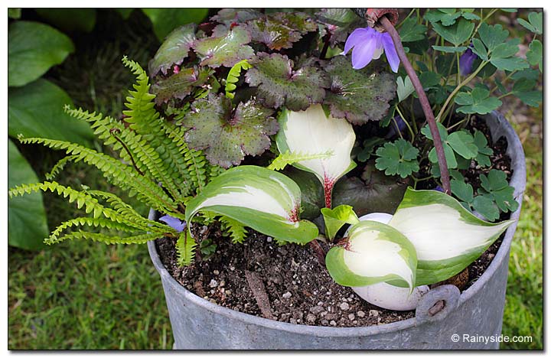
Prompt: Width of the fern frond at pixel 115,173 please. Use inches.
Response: about 0.6 inches

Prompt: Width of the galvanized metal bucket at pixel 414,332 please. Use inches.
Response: about 10.4 inches

